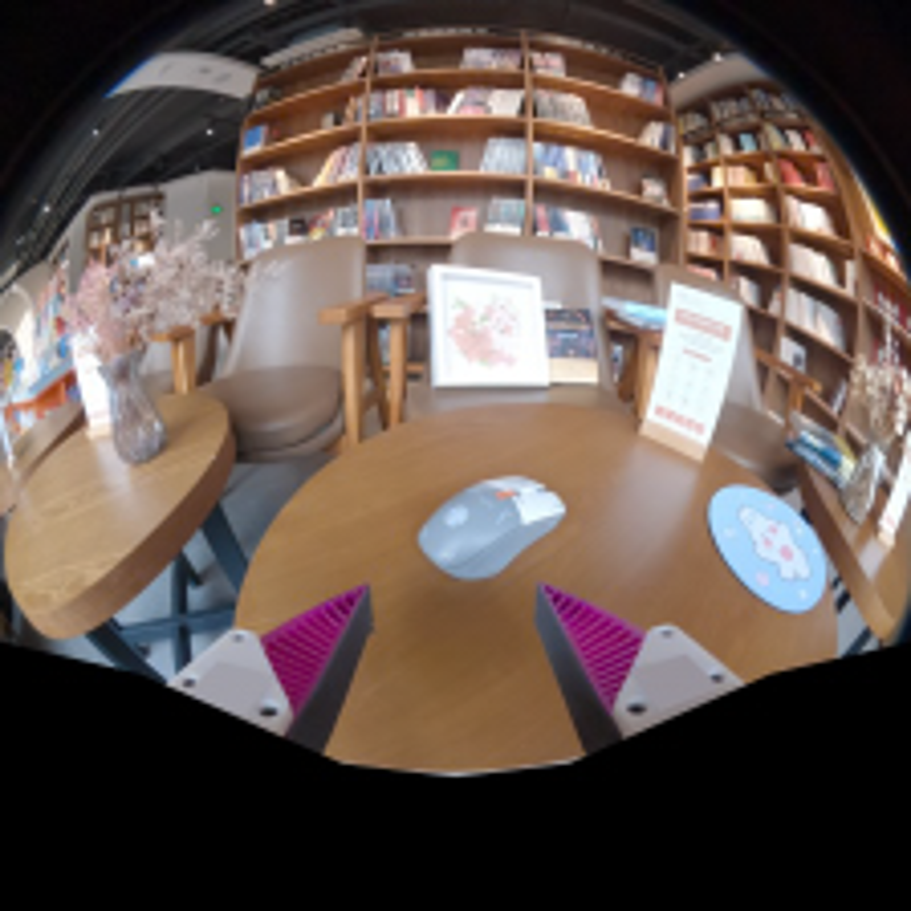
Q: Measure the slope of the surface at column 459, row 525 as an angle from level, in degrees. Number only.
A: 31
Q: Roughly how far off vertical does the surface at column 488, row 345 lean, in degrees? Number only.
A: 31
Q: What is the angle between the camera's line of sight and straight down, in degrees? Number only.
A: 58
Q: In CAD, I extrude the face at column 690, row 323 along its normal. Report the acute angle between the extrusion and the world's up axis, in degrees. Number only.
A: 89
